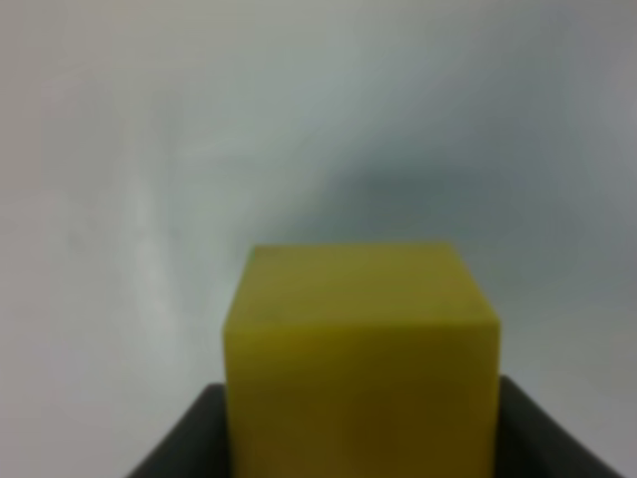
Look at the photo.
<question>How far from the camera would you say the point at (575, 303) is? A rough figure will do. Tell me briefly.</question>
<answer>Measured from the camera, the point at (575, 303) is 21 cm away.</answer>
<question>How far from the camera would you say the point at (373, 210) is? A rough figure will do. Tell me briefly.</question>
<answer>Measured from the camera, the point at (373, 210) is 21 cm away.</answer>
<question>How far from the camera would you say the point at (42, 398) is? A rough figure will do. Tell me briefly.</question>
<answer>Measured from the camera, the point at (42, 398) is 22 cm away.</answer>
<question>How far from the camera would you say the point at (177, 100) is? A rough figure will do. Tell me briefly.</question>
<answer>Measured from the camera, the point at (177, 100) is 21 cm away.</answer>
